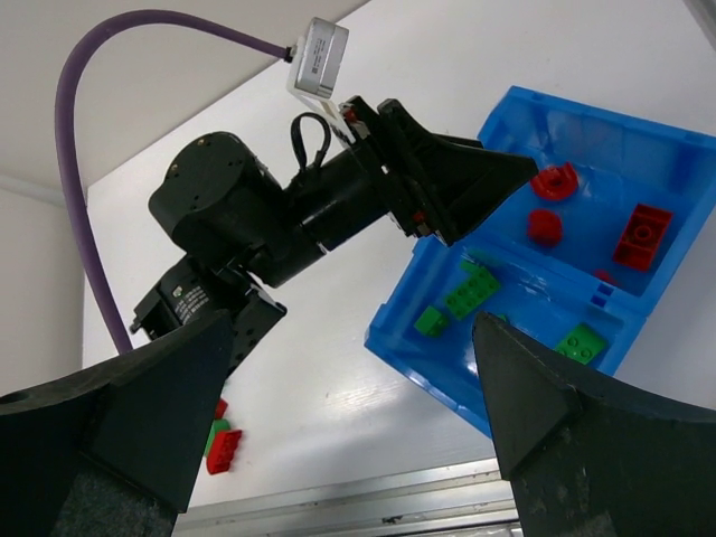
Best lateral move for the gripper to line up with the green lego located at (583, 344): right.
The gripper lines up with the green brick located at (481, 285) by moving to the right.
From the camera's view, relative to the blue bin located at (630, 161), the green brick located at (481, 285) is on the left.
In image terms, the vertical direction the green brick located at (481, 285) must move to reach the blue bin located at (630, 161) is up.
